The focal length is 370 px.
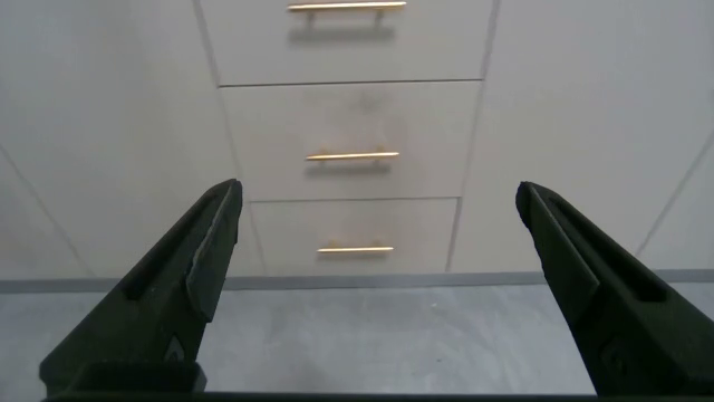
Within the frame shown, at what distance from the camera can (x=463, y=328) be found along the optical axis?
0.814 meters

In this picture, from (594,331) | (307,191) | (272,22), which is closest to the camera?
(594,331)

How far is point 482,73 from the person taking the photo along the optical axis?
0.567 meters

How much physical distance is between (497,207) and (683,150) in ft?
1.117

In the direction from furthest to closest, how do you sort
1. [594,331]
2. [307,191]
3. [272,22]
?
[307,191], [272,22], [594,331]

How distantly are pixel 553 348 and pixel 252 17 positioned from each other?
849 mm

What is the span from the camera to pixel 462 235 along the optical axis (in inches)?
31.38

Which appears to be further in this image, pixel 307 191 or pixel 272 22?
pixel 307 191

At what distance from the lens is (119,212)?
2.433 ft

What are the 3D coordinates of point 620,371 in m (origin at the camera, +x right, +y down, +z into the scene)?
(0.057, 0.037, 0.077)

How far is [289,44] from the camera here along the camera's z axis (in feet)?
1.752

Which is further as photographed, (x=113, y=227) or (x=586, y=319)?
(x=113, y=227)

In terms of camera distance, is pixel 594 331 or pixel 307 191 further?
pixel 307 191

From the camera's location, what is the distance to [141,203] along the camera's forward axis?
726mm

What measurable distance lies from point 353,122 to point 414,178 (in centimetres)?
16.6

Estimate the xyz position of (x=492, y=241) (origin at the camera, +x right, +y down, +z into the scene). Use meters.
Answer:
(0.311, 0.093, 0.816)

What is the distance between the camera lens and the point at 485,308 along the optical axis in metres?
0.849

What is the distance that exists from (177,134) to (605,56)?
70.1 cm

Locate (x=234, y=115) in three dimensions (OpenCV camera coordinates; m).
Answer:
(-0.198, -0.141, 0.607)

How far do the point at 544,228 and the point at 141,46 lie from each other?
610mm

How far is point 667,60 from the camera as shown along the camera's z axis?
559 mm

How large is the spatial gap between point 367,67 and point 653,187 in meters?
0.622

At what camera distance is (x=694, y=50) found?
550mm
